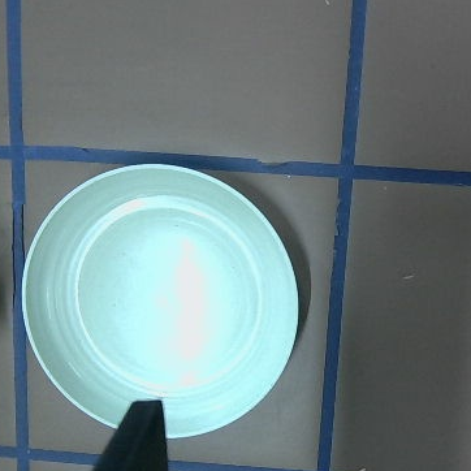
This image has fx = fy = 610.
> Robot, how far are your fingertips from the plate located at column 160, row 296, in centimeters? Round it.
31 centimeters.
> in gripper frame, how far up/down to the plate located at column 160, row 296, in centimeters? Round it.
Down 4 centimeters.
